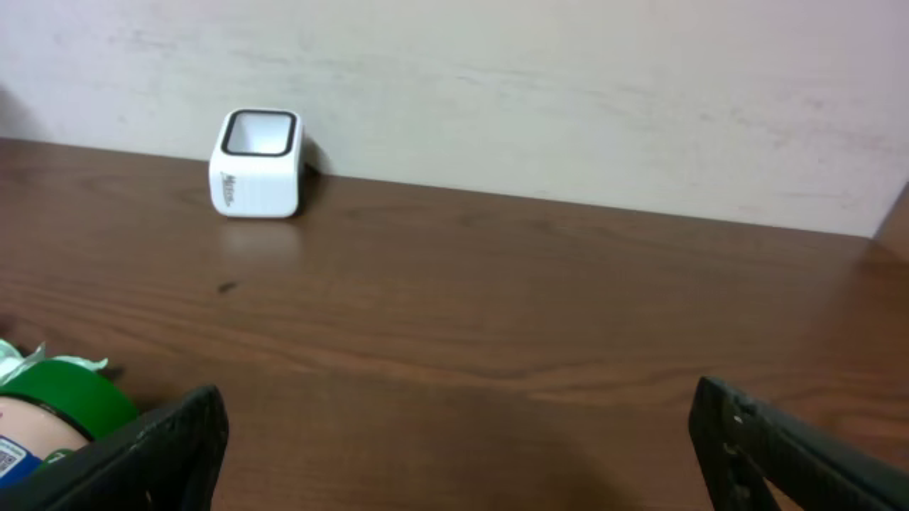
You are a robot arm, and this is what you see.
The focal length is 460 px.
Input: Please state where the green Knorr lid is relative to the camera as three numbers (x, y, z) in inches, using axes x forward, y left, z up.
Output: [8.4, 7.3, -2.4]
Input: Using the camera's axis convention (x forward, y left, z up), give the vector in inches that goes from the gripper's fingertips to the white barcode scanner.
Output: [14.7, 7.9, 4.9]
